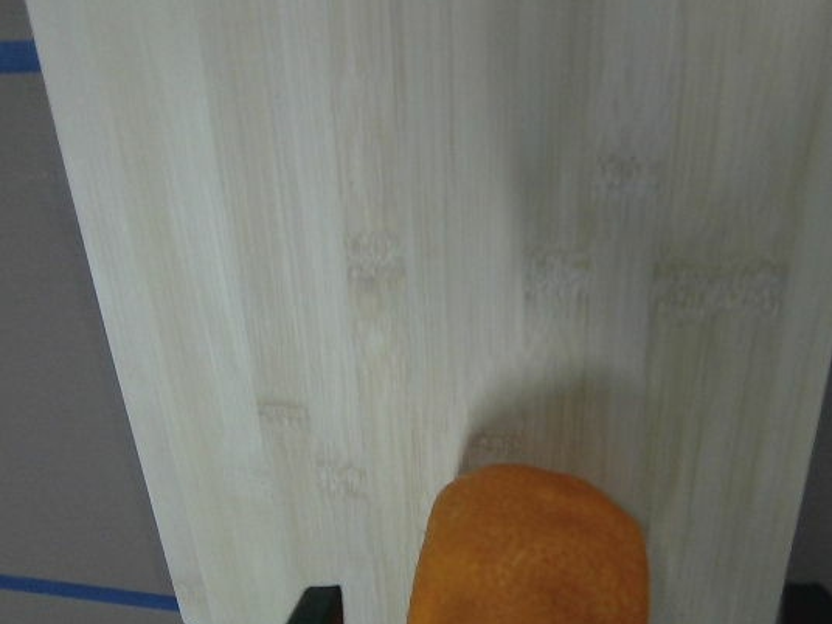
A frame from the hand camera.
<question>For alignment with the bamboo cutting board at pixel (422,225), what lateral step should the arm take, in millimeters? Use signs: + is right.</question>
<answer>-36</answer>
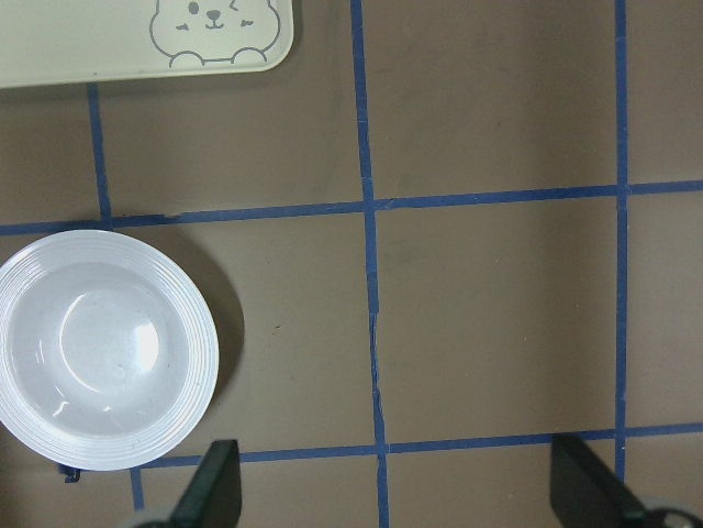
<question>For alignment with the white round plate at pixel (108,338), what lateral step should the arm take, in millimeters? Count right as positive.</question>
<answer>-249</answer>
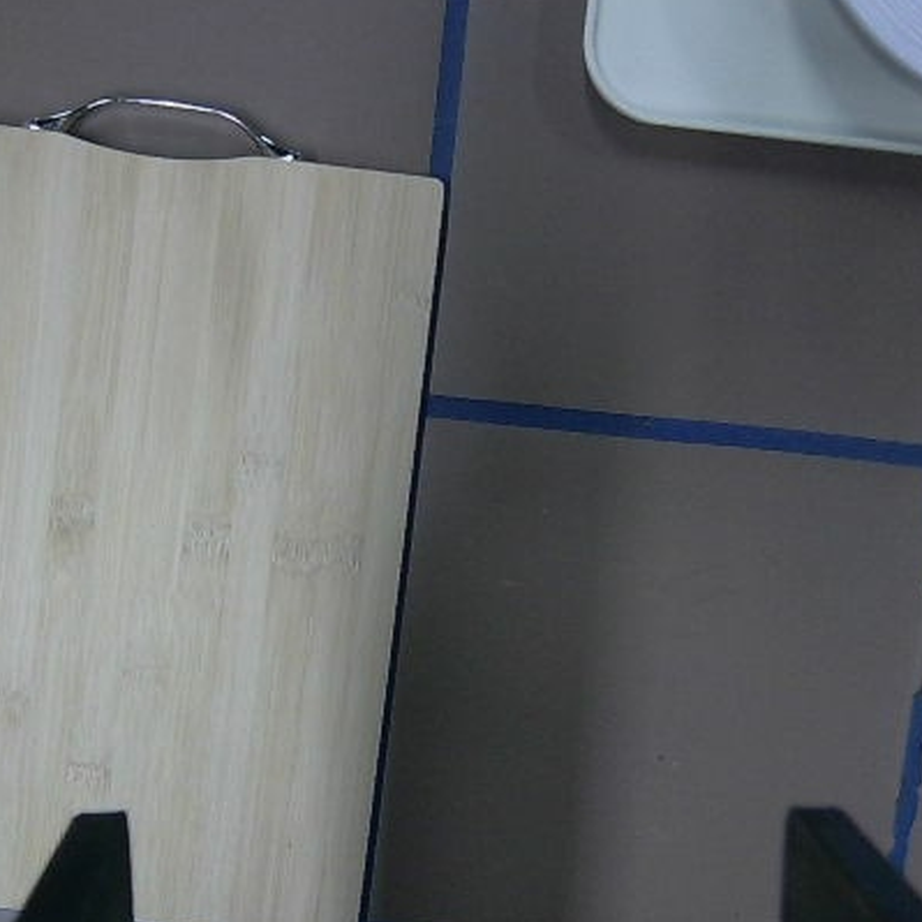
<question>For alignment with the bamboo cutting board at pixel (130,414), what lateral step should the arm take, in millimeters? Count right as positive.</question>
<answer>-113</answer>
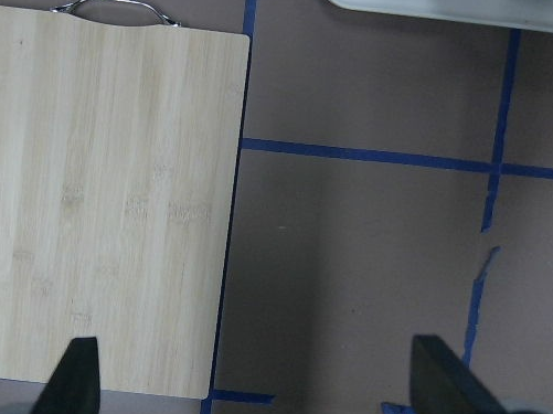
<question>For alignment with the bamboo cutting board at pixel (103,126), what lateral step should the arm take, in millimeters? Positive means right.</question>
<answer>-110</answer>
